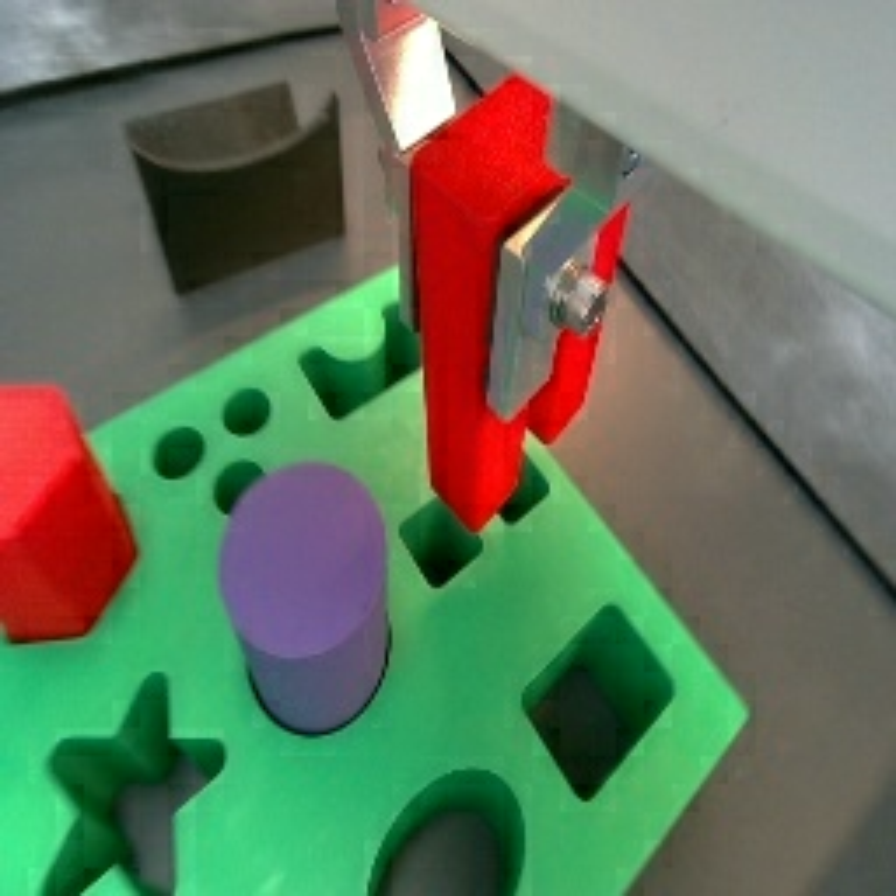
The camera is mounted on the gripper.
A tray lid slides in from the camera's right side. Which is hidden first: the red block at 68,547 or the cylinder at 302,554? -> the cylinder
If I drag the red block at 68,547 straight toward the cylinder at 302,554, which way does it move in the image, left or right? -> right
